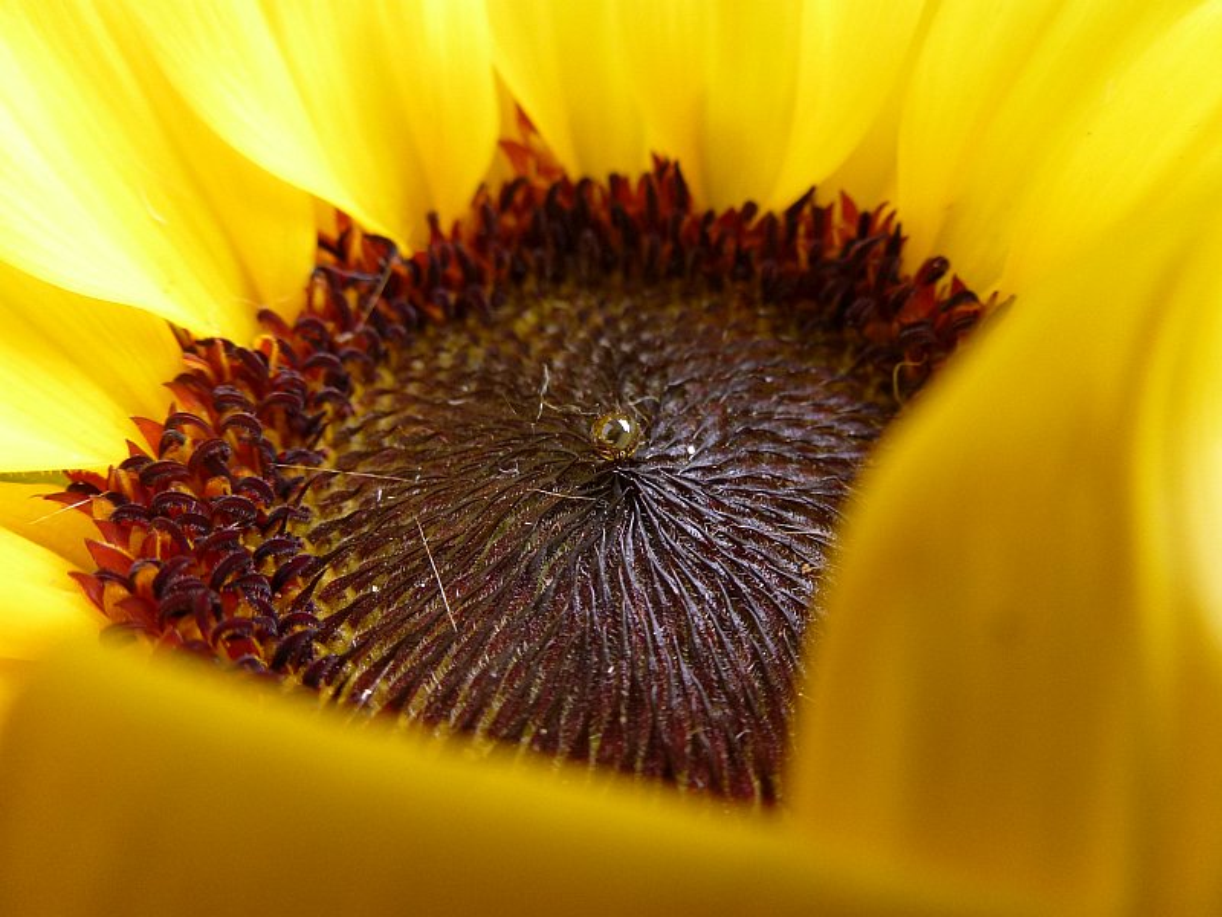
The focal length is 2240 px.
**How far into the scene is the dark brown flower disc seen at (532, 471), counting from the camera?
Options: 12.0 cm | 6.9 cm | 20.7 cm**
12.0 cm

**Straight-line distance, the spot at pixel (335, 297) to the dark brown flower disc seen at (532, 471)?
Options: 1.9 cm | 4.2 cm**
1.9 cm

**I'd like the distance from the camera to the spot at pixel (335, 297).
Options: 13.1 cm | 21.0 cm**
13.1 cm

